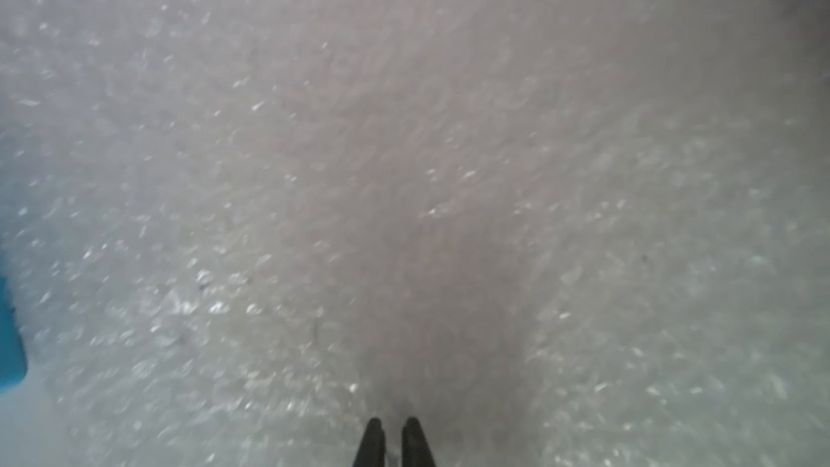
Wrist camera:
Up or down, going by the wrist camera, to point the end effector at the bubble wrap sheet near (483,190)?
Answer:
up
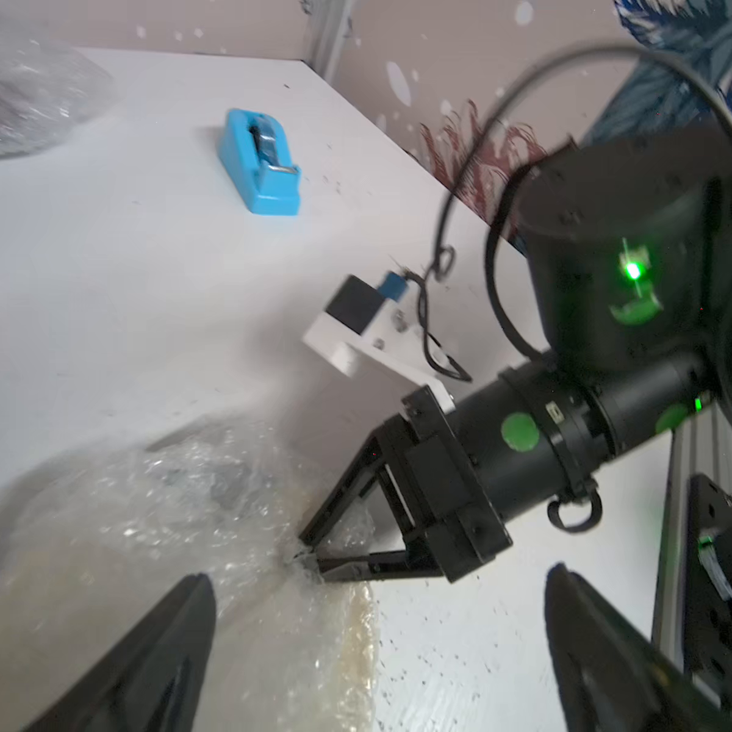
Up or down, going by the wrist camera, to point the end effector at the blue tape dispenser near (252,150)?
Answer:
up
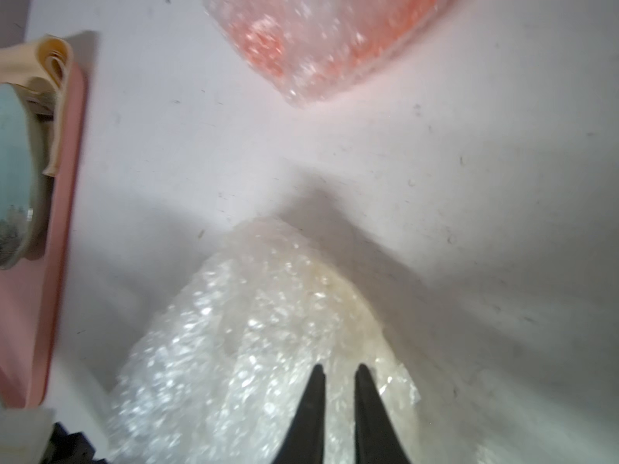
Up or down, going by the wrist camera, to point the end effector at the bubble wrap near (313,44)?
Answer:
up
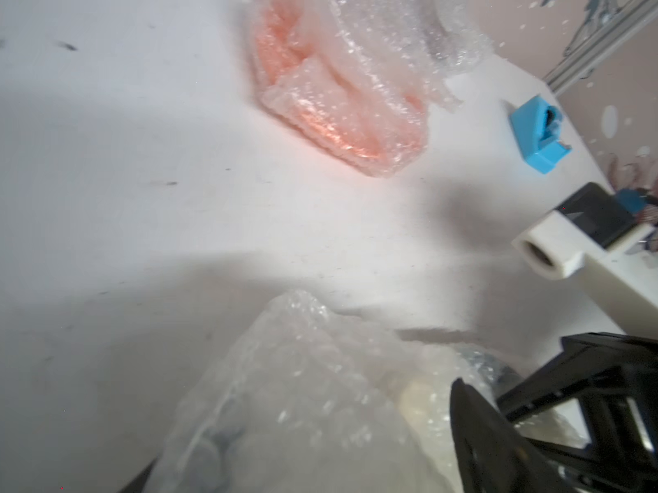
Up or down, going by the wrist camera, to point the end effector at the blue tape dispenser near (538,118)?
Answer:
up
